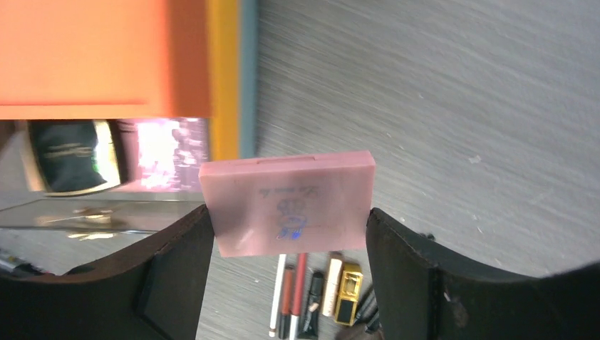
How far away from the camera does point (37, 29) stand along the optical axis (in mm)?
172

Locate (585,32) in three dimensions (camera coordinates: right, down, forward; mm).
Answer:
(317, -153, 347)

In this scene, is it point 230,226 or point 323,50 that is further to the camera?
point 323,50

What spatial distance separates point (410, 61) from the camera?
365 millimetres

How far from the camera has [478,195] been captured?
0.382m

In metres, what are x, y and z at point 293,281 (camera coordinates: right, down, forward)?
(-0.008, 0.151, 0.414)

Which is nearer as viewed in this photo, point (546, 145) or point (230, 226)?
point (230, 226)

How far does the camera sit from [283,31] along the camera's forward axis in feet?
1.216

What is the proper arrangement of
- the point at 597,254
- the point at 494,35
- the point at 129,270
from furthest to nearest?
1. the point at 597,254
2. the point at 494,35
3. the point at 129,270

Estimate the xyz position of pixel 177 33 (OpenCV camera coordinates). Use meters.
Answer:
(-0.071, -0.079, 0.177)

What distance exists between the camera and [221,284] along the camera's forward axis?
0.428 m

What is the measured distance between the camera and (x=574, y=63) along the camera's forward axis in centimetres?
35.2

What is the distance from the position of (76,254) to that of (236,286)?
24.1cm

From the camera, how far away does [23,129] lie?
22.3 cm

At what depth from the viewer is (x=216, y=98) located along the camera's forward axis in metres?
0.237

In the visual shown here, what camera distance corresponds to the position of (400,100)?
37.3 cm

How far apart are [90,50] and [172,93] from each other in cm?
5.2

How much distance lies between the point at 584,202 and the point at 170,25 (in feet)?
1.573

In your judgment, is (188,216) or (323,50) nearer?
(188,216)

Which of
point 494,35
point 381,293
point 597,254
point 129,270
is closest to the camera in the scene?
point 129,270

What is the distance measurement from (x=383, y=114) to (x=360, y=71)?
0.189 ft

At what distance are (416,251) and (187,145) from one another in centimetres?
18.5

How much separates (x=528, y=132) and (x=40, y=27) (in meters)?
0.463
